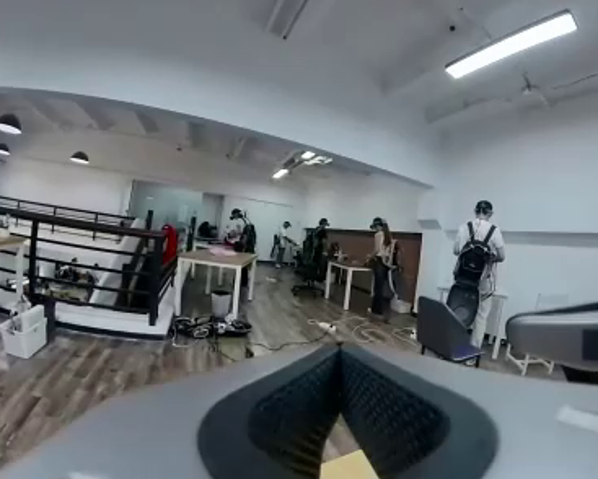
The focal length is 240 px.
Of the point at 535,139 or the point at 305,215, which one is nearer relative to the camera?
the point at 535,139

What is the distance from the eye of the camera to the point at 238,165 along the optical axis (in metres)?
5.85

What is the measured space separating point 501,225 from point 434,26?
103.81 inches

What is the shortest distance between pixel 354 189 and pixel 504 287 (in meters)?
4.22

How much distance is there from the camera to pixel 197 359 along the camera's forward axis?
197.3 centimetres

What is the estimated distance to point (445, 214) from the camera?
340.8cm

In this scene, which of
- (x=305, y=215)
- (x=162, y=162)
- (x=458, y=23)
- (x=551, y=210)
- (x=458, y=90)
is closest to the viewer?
(x=458, y=23)

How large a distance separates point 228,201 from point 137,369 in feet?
14.90

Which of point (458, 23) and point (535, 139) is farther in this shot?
point (535, 139)

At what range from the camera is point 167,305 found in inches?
113.01

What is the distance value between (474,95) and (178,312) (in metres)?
4.79

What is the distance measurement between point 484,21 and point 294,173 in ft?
16.66

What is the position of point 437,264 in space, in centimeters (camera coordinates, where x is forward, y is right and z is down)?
(352.3, 218.8, 43.0)

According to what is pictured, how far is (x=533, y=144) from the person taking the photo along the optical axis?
2183 mm

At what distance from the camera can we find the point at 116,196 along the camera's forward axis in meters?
5.39

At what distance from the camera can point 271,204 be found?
612.4 cm

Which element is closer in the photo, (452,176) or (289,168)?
(452,176)

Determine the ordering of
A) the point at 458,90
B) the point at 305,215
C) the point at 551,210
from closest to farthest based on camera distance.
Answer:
the point at 551,210
the point at 458,90
the point at 305,215

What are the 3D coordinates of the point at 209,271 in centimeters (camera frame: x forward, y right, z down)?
(401.8, -147.2, 52.4)

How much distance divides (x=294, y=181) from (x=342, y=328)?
4.12 meters

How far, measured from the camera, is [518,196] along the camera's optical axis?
2398 millimetres

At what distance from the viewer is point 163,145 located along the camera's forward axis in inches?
207.11

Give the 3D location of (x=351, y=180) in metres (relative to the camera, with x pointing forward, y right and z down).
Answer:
(6.219, 1.346, -1.568)
